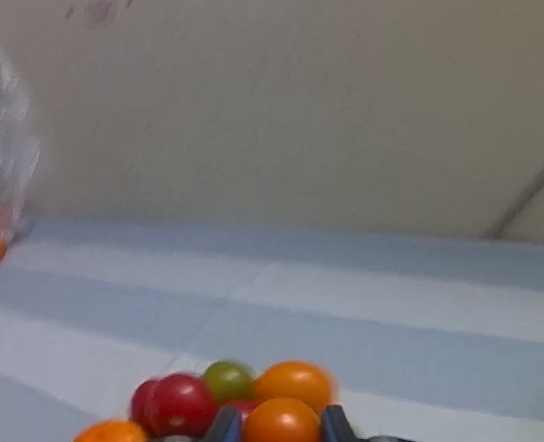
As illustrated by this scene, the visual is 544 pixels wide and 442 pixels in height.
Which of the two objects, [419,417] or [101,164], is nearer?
[419,417]

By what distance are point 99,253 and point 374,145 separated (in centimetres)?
26.5

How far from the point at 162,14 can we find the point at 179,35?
0.082 ft

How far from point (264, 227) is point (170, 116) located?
0.133m

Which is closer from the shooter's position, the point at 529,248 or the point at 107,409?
the point at 107,409

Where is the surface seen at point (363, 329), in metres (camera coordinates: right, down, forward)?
(0.052, 0.061, 0.286)

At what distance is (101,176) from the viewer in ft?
1.724

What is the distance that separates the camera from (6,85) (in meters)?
0.516

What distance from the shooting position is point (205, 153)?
1.519 ft

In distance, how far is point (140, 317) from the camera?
1.115 feet

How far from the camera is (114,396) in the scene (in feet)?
0.854

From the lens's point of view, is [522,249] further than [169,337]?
Yes

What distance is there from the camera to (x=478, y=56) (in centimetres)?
33.4

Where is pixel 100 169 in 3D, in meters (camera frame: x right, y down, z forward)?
(-0.180, -0.058, 0.523)

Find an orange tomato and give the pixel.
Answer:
(281, 439)

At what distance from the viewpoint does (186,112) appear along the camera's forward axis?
0.453 metres

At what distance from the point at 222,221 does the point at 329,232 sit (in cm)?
11.0

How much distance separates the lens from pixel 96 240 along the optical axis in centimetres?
49.7
